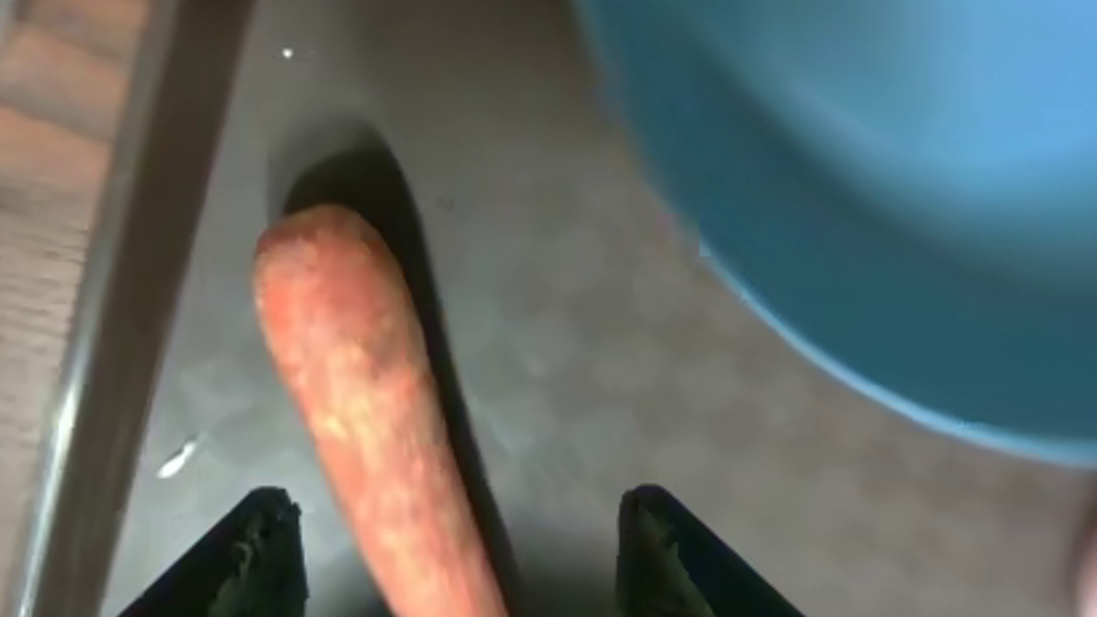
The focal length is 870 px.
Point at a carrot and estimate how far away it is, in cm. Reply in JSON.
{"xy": [340, 321], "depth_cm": 14.3}
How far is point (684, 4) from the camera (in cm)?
16.1
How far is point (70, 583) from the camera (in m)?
0.18
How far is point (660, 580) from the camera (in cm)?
7.7
